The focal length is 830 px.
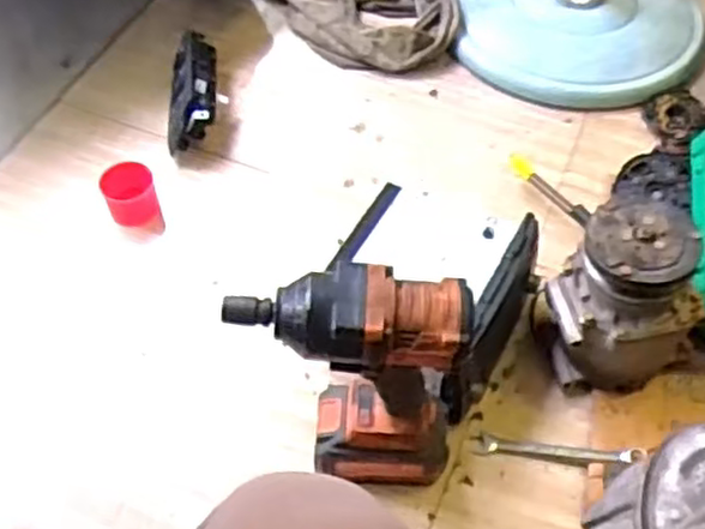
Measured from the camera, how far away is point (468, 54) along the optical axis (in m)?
1.244

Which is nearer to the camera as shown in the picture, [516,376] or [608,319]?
[608,319]

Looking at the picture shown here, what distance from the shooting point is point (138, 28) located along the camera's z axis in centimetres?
134.9

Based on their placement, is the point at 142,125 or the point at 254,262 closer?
the point at 254,262

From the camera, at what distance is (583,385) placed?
0.916m

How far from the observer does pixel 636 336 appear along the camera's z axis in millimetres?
805

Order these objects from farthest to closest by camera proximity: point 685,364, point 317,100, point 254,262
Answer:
1. point 317,100
2. point 254,262
3. point 685,364

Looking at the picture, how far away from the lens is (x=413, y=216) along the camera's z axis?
0.900m

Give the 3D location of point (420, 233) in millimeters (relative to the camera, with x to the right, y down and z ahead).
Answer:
(71, -33, 875)

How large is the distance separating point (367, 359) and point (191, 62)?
679 millimetres

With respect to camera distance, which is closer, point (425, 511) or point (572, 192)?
point (425, 511)

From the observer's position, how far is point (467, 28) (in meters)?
1.259

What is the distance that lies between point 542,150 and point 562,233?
6.48 inches

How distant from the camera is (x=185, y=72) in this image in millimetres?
1152

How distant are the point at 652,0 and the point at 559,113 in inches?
10.40

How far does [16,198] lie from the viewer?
44.89 inches

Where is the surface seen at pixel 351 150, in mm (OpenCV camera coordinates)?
(-1, -158, 1153)

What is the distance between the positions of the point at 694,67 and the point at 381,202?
0.585 m

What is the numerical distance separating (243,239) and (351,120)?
24.7 cm

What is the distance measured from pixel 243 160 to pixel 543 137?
1.367 feet

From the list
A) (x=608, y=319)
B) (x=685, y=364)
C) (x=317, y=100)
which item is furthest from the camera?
(x=317, y=100)

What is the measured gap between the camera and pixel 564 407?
2.974 ft

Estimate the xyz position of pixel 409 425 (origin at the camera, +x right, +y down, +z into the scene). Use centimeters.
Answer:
(5.2, 14.8, 76.0)
